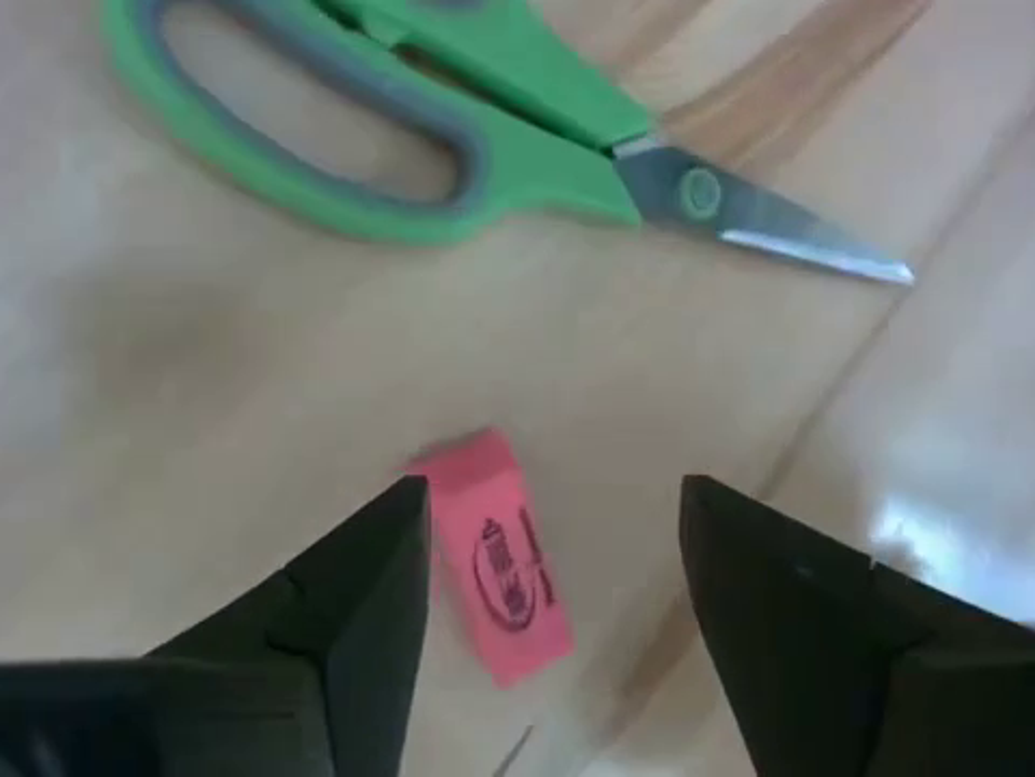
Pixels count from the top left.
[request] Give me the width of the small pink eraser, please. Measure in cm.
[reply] Around 1.9 centimetres.
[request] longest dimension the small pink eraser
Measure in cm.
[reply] Around 5.1 centimetres.
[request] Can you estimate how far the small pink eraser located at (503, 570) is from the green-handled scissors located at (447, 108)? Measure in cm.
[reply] Around 9.0 centimetres.
